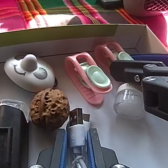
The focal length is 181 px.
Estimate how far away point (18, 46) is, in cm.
15.2
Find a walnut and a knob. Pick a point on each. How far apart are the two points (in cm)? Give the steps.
Walnut: at (49, 109), depth ≈ 11.6 cm
Knob: at (29, 72), depth ≈ 13.3 cm
Difference across the image ≈ 3.2 cm
Depth difference = 13.3 − 11.6 = 1.7 cm
Total distance = √(difference across the image² + depth difference²) = √(3.2² + 1.7²) = 3.6 cm
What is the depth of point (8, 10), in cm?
22.2
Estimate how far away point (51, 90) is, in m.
0.128
